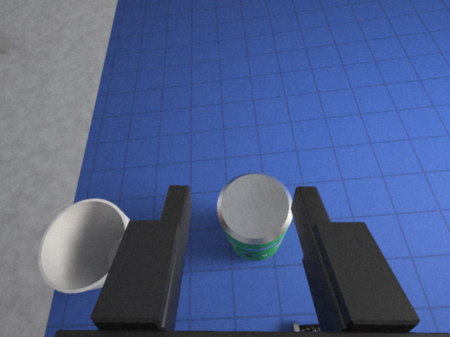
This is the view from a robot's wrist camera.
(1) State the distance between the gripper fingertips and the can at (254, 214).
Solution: About 0.068 m straight-line.
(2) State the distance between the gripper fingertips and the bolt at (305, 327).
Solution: About 0.205 m straight-line.
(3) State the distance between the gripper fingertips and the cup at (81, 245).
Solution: About 0.235 m straight-line.
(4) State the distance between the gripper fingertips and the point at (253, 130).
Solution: About 0.263 m straight-line.
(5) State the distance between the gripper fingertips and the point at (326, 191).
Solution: About 0.229 m straight-line.
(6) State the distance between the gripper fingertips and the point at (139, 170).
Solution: About 0.279 m straight-line.
